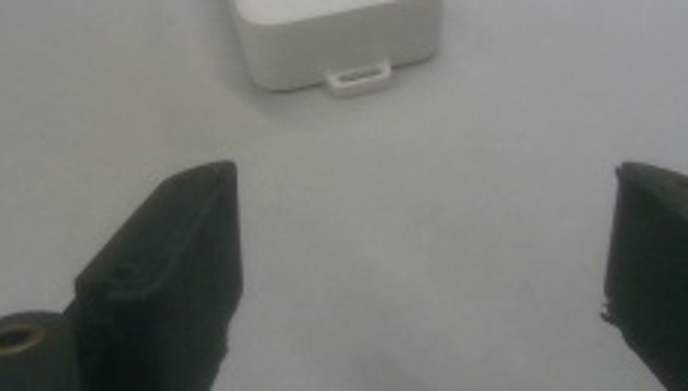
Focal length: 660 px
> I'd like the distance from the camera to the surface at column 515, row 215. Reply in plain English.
The surface at column 515, row 215 sits about 7.3 inches away.
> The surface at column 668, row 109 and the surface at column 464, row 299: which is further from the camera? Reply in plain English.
The surface at column 668, row 109.
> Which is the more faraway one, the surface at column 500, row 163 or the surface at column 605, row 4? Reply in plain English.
The surface at column 605, row 4 is the more distant one.
